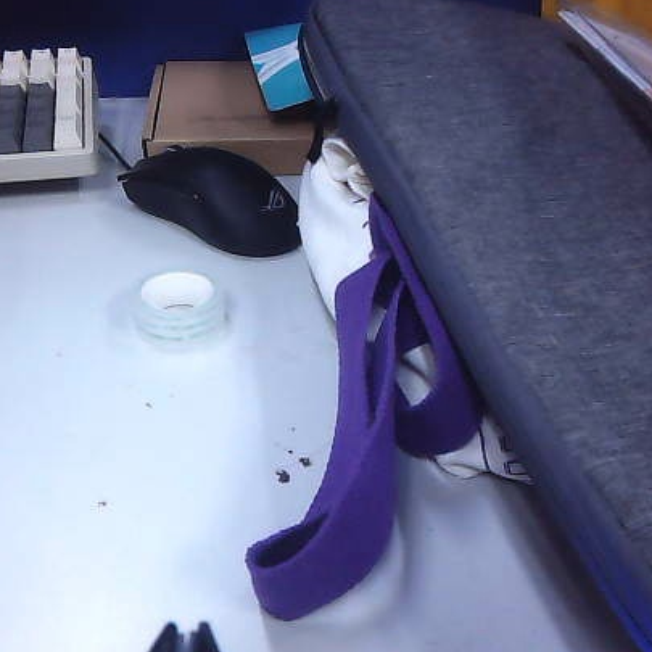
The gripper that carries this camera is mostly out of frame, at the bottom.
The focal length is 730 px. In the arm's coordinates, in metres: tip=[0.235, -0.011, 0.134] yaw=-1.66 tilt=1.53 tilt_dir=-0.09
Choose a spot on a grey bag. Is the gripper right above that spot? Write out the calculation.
Grey bag: pixel (535, 234)
Going straight down, the gripper lands: below the picture
Offset right in the picture ≈ 0.110 m
Offset up in the picture ≈ 0.197 m
Picture right, in the arm's axes = (cos(yaw), sin(yaw)) = (cos(-1.66), sin(-1.66)) = (-0.089, -0.996)
Picture up, in the arm's axes = (-sin(yaw), cos(yaw)) = (0.996, -0.089)
Move = offset right · picture right + offset up · picture up = 0.110 · (-0.089, -0.996) + 0.197 · (0.996, -0.089) = (0.186, -0.127) m
New position = tip + move = (0.235, -0.011) + (0.186, -0.127) = (0.421, -0.138) m
Distance to move = √(0.186² + (-0.127)²) = 0.225 m
Lined up (within 0.02 m)? 0.225 ≥ 0.02, so no
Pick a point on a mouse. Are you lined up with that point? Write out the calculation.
Mouse: pixel (214, 200)
Going straight down, the gripper lands: below the picture
Offset right in the picture ≈ -0.022 m
Offset up in the picture ≈ 0.336 m
Picture right, in the arm's axes = (cos(yaw), sin(yaw)) = (cos(-1.66), sin(-1.66)) = (-0.089, -0.996)
Picture up, in the arm's axes = (-sin(yaw), cos(yaw)) = (0.996, -0.089)
Move = offset right · picture right + offset up · picture up = -0.022 · (-0.089, -0.996) + 0.336 · (0.996, -0.089) = (0.337, -0.008) m
New position = tip + move = (0.235, -0.011) + (0.337, -0.008) = (0.572, -0.019) m
Distance to move = √(0.337² + (-0.008)²) = 0.337 m
Lined up (within 0.02 m)? 0.337 ≥ 0.02, so no
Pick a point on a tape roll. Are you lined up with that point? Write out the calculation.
Tape roll: pixel (177, 301)
Going straight down, the gripper lands: below the picture
Offset right in the picture ≈ -0.037 m
Offset up in the picture ≈ 0.256 m
Picture right, in the arm's axes = (cos(yaw), sin(yaw)) = (cos(-1.66), sin(-1.66)) = (-0.089, -0.996)
Picture up, in the arm's axes = (-sin(yaw), cos(yaw)) = (0.996, -0.089)
Move = offset right · picture right + offset up · picture up = -0.037 · (-0.089, -0.996) + 0.256 · (0.996, -0.089) = (0.258, 0.014) m
New position = tip + move = (0.235, -0.011) + (0.258, 0.014) = (0.493, 0.003) m
Distance to move = √(0.258² + 0.014²) = 0.258 m
Lined up (within 0.02 m)? 0.258 ≥ 0.02, so no
